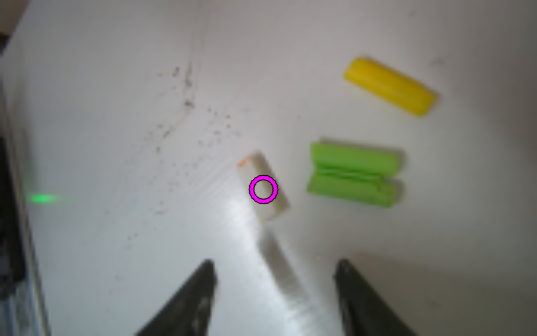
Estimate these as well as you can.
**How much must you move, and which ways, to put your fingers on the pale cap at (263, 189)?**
Left by 6 mm; up by 19 mm; forward by 39 mm.

